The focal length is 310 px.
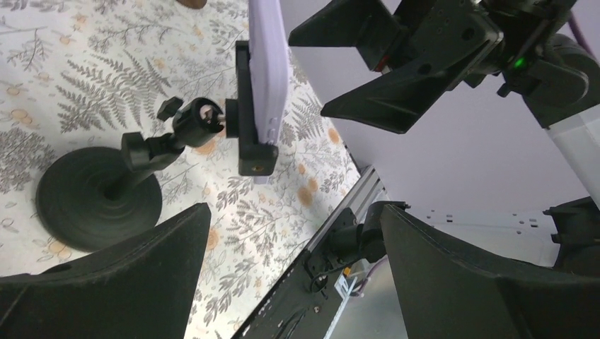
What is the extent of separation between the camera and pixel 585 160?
1.047 feet

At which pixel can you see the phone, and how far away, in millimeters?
(267,70), 151 millimeters

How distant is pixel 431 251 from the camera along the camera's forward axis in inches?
3.71

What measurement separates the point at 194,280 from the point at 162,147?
12.7 cm

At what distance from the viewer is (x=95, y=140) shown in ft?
1.083

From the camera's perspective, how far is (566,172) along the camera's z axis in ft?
2.077

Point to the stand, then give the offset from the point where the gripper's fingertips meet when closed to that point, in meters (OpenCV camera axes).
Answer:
(99, 198), offset (-0.200, 0.008, 0.152)

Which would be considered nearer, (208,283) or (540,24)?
(540,24)

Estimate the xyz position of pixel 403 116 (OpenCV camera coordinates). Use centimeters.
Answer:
(8.7, -4.8, 25.8)

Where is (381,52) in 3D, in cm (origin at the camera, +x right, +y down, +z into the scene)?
(7.5, -11.2, 28.3)

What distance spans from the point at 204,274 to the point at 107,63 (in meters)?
0.285

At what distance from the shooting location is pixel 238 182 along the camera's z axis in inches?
18.12

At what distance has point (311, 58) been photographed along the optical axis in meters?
0.740

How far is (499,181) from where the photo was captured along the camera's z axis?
0.700 m

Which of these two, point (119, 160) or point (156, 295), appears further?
point (119, 160)

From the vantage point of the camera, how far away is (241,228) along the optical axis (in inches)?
17.18

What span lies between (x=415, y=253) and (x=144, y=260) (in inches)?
3.45

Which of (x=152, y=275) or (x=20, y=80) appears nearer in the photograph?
(x=152, y=275)

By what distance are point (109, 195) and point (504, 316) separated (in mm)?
340
